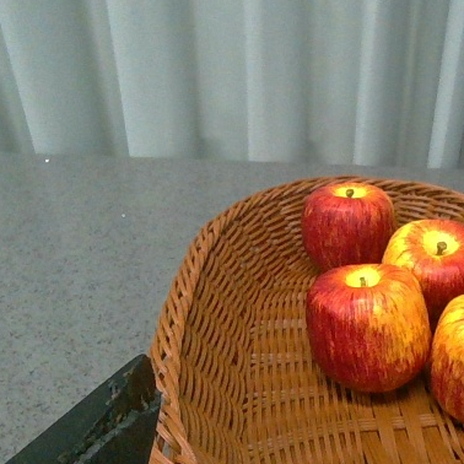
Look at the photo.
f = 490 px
What is the forward (approach-axis) distance from the jaw tips to the basket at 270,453 (centimetres)? Leave out the unit.
8.4
Horizontal and vertical move so the jaws point at the basket (centimetres)?
left: 2.7, down: 13.6
how far is the apple at 368,323 in front of gripper along the direction its pointing
Use centimetres. Leave out the unit.
12.1
lateral delta fingertips to the apple at 368,323
Use centimetres.
right: 2.3
